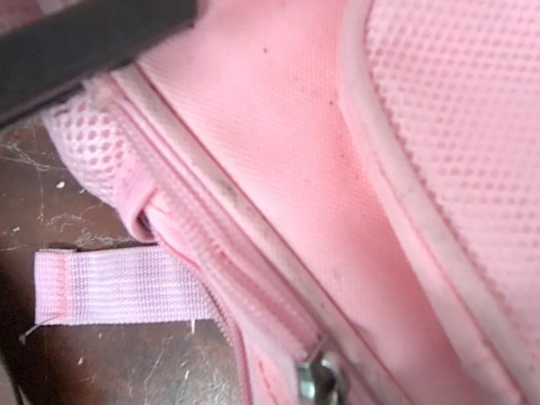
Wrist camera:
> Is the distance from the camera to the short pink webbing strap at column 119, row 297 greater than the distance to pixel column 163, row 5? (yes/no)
Yes.
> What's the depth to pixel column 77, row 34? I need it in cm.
Its depth is about 8.1 cm.
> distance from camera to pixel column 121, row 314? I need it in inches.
The camera is 7.4 in from pixel column 121, row 314.
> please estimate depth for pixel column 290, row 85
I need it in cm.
It's 9.0 cm away.
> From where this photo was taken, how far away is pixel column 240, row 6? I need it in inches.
Around 3.7 in.
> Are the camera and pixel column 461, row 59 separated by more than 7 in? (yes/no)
No.
